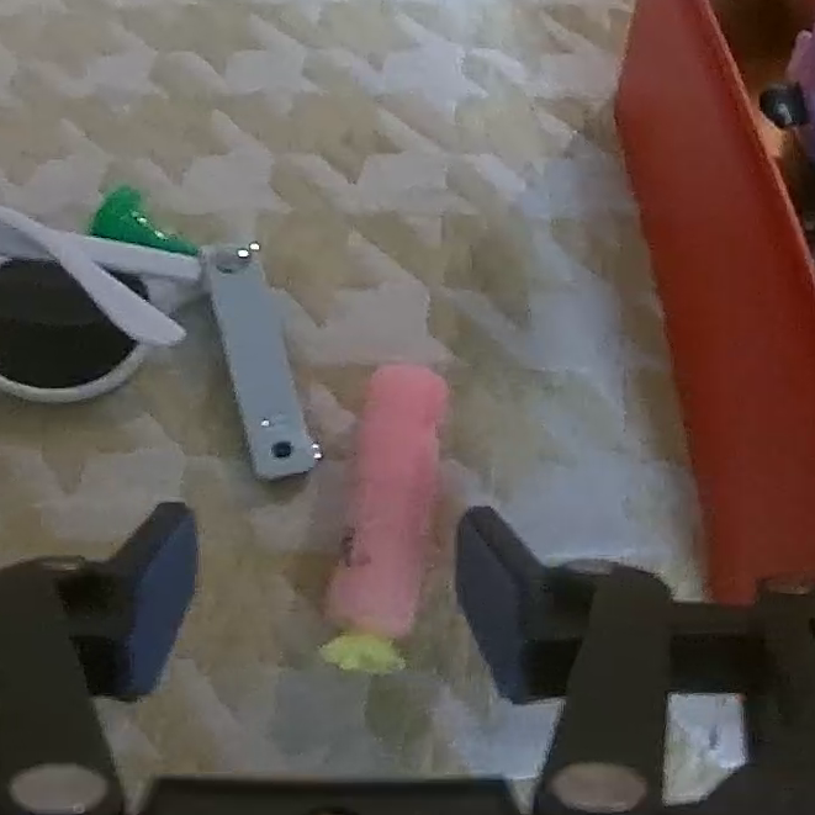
Operator: To pass between the pink tube and the grey nail clipper without going around either, which side of the grey nail clipper should the fingers skim past, left or right?
Robot: Right.
Operator: To hold on to the part of the red box at [760, 333] with a single half-width crop, which side should I cut away, left or right?
Robot: Left.
Operator: To push the grey nail clipper off the farther of the photo's left and right edges, which side of it do I poke, left or right?
Robot: Left.
